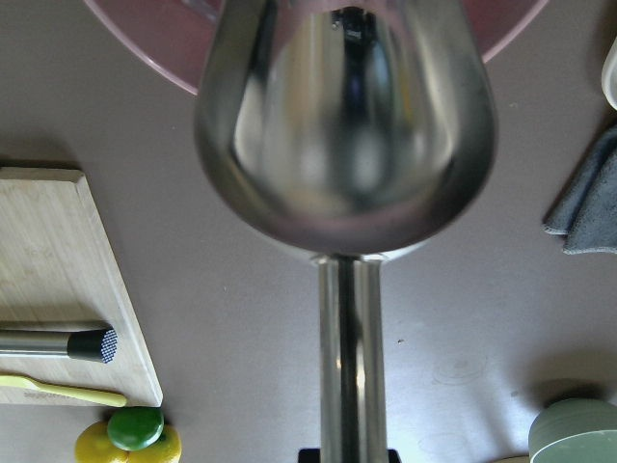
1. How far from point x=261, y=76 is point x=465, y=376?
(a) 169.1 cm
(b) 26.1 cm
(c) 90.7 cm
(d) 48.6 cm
(d) 48.6 cm
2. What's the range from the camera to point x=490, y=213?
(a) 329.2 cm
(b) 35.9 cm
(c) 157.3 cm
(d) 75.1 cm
(b) 35.9 cm
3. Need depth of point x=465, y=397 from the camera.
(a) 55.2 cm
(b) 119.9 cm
(a) 55.2 cm
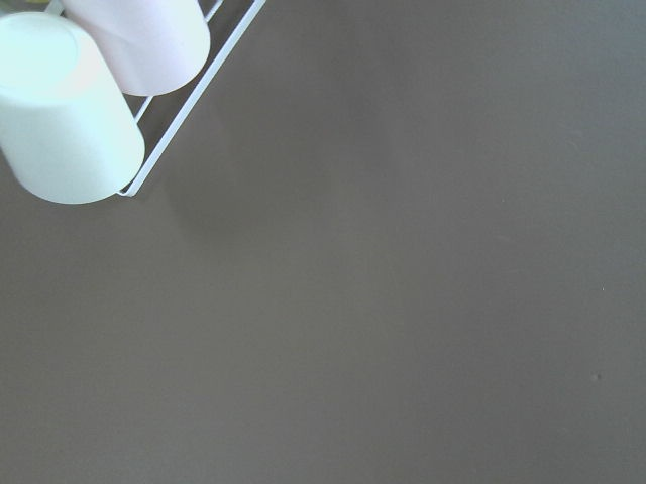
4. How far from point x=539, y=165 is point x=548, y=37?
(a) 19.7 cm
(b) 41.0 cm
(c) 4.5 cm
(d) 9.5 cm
(d) 9.5 cm
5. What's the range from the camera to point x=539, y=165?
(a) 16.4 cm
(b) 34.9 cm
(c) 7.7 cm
(b) 34.9 cm
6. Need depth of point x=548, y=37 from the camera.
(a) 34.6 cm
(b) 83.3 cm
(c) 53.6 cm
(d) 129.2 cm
(a) 34.6 cm
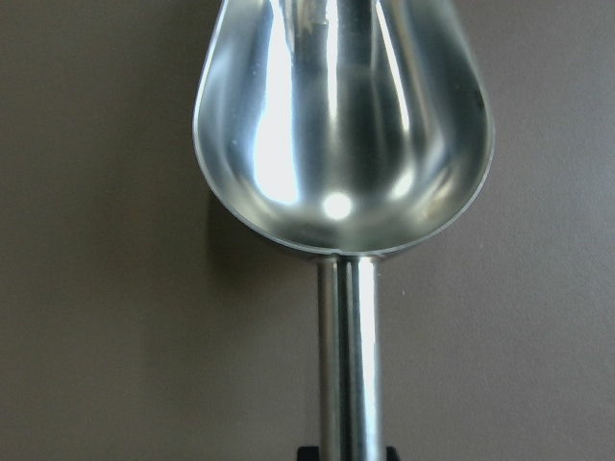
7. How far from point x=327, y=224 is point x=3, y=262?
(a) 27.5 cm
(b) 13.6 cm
(b) 13.6 cm
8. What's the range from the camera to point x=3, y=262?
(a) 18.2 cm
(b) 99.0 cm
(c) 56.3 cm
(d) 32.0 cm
(a) 18.2 cm
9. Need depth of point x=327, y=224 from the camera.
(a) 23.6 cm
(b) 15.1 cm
(b) 15.1 cm
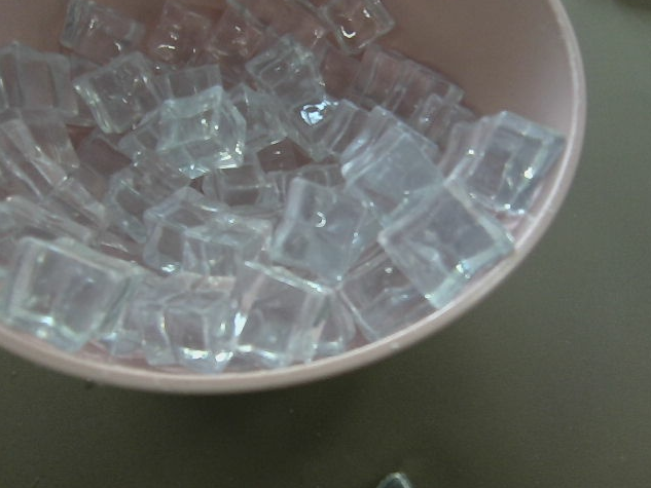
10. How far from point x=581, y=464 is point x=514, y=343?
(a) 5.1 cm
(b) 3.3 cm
(a) 5.1 cm
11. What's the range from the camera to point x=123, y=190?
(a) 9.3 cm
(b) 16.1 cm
(b) 16.1 cm
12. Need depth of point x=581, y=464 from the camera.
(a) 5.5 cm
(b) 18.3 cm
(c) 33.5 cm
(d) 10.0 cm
(b) 18.3 cm
